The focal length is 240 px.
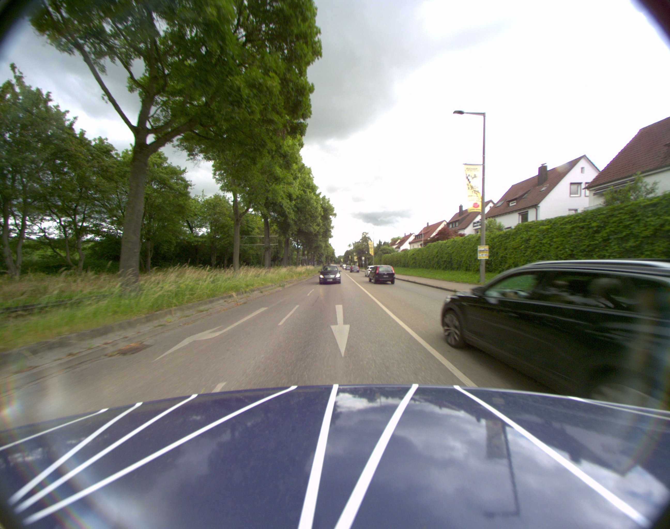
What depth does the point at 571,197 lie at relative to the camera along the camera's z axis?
25.9m

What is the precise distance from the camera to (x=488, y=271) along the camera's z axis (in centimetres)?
1729

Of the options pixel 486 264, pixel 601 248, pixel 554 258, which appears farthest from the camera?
pixel 486 264

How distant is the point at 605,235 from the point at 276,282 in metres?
17.2

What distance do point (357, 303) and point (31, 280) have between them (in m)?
19.9

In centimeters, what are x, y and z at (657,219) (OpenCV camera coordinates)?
(1130, -167, 826)

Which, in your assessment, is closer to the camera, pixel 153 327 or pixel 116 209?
pixel 153 327

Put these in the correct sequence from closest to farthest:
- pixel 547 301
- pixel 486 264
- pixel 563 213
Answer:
pixel 547 301 → pixel 486 264 → pixel 563 213

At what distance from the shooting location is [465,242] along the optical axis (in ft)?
68.0

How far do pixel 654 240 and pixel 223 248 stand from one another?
1663 inches

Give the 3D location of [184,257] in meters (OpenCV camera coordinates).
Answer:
(-23.68, -1.54, 36.76)

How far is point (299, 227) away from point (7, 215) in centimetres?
2064

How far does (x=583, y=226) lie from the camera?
35.4 feet

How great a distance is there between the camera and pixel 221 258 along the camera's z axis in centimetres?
4348

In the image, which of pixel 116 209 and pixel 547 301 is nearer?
pixel 547 301

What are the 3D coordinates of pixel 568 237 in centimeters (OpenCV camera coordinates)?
(1119, -143, 1137)

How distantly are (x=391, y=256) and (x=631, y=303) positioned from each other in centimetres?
4866

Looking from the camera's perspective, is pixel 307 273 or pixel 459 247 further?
pixel 307 273

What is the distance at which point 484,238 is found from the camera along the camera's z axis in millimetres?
14984

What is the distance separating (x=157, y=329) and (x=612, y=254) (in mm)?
16135

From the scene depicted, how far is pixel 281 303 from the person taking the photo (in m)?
10.7

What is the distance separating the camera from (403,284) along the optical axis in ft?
65.2

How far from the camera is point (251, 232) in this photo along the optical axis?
52743 millimetres
